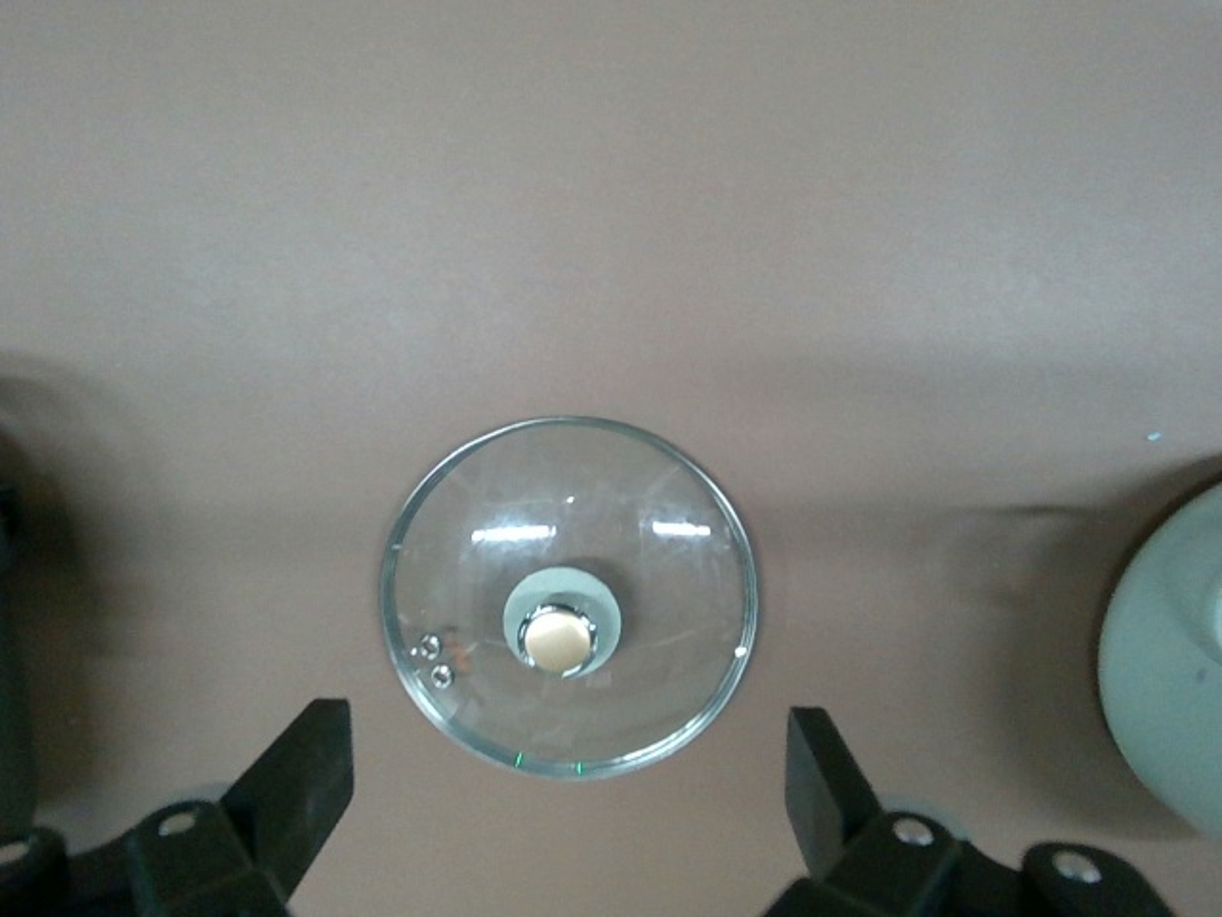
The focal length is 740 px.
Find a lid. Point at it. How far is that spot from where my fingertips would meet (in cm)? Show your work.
Where the fingertips would meet: pixel (570, 746), depth ~ 16.4 cm
Lid: pixel (568, 516), depth ~ 46.5 cm
Ahead = object depth - fingertip depth = 46.5 - 16.4 = 30.1 cm
Right of the fingertips ~ -2.0 cm
Down from the fingertips ~ -3.1 cm
Distance = sqrt(ahead**2 + right**2 + down**2) = sqrt(30.1**2 + (-2.0)**2 + (-3.1)**2) = 30.3 cm
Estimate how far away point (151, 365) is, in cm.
45.5
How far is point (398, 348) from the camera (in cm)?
45.0
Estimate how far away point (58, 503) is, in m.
0.470
